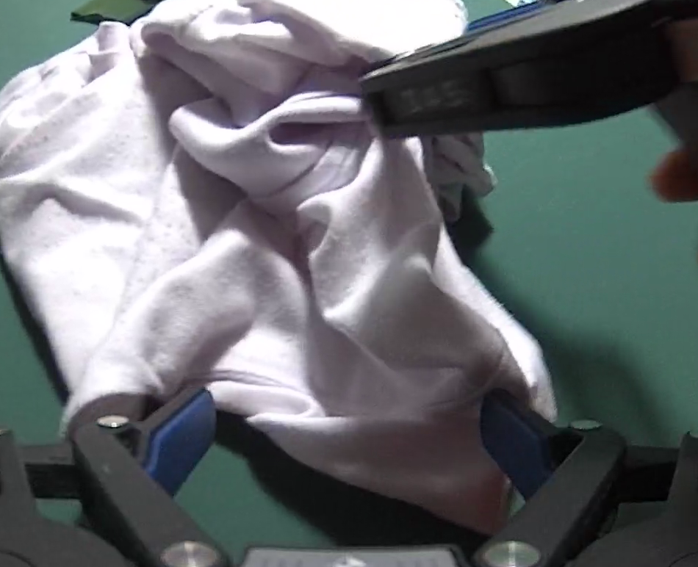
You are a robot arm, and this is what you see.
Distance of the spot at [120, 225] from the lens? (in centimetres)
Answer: ~23.8cm
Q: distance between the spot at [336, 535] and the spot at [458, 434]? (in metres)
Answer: ~0.064m
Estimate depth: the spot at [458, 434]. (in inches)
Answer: ~6.2in
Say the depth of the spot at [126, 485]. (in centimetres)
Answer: ~7.6cm
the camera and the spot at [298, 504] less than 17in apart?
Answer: yes
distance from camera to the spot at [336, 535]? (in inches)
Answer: ~7.2in
